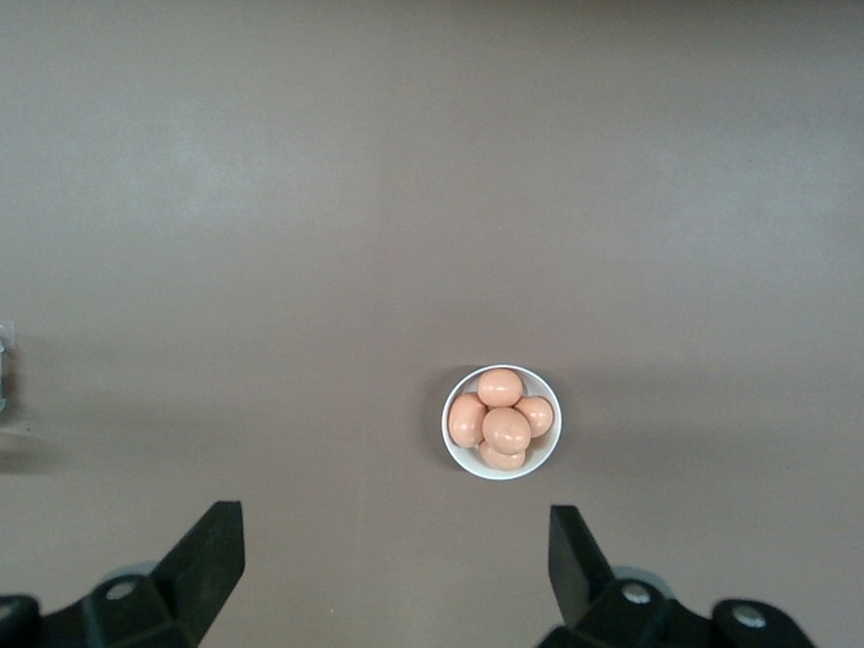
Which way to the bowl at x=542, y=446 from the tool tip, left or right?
right
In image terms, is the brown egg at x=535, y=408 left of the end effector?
no
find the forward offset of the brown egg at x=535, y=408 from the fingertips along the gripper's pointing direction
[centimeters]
roughly 35.1 cm
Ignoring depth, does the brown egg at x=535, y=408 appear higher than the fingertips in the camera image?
yes
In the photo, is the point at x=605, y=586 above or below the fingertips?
below
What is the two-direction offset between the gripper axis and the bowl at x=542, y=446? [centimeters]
12.3 cm to the right / 10.5 cm down
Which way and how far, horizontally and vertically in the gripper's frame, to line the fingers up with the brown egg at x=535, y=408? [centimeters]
11.4 cm to the right / 6.3 cm down
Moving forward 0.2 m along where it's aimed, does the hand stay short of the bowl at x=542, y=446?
yes
